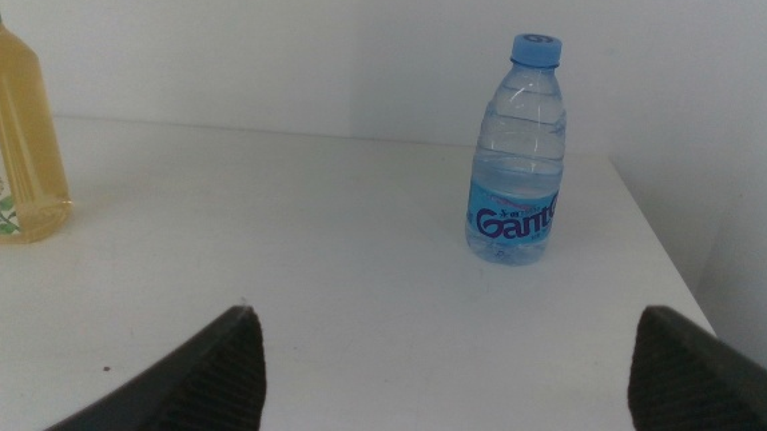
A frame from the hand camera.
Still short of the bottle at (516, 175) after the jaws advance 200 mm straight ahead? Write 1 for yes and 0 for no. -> 1
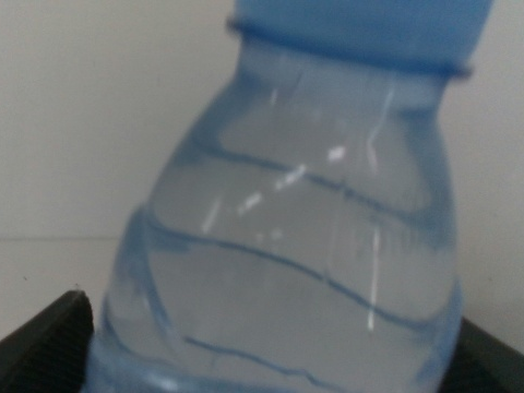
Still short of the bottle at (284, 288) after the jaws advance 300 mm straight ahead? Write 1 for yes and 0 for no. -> 0
